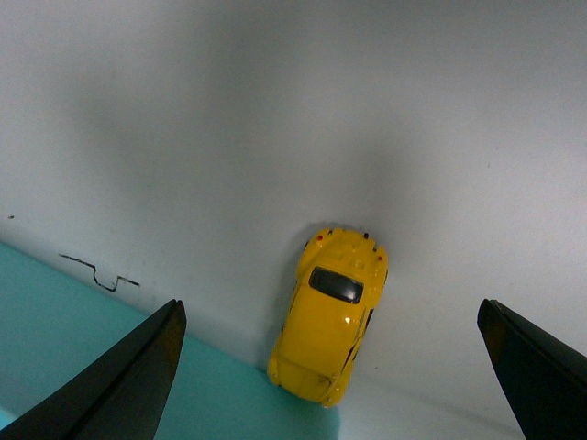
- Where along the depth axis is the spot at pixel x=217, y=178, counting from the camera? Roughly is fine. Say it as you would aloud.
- Twenty-one centimetres
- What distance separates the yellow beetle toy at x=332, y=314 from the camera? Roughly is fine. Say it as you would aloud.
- Seventeen centimetres
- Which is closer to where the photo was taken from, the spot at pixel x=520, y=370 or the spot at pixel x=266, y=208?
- The spot at pixel x=520, y=370
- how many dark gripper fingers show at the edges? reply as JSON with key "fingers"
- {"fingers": 2}
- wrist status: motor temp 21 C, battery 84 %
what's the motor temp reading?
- 21 C
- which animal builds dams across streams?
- beaver
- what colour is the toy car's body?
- yellow
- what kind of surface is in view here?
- plain light grey surface
